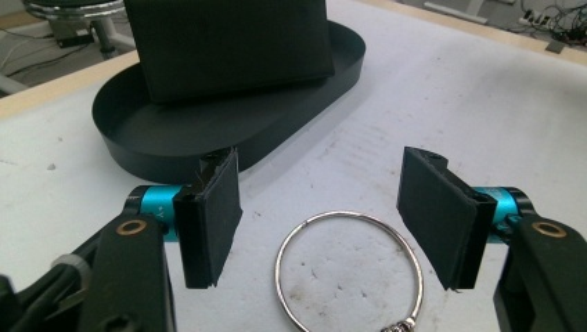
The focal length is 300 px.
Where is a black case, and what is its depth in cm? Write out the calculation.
Location: (219, 46)
Edges: (138, 52), (327, 27)
Apparent size = √((327 − 138)² + (52 − 27)²) = 191 px
Physical size ≈ 18.4 cm
Depth = focal length × physical size ÷ apparent size = 300 × 18.4 ÷ 191 = 28.9 cm
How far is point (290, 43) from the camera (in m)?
0.302
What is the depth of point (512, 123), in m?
0.294
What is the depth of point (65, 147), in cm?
24.1
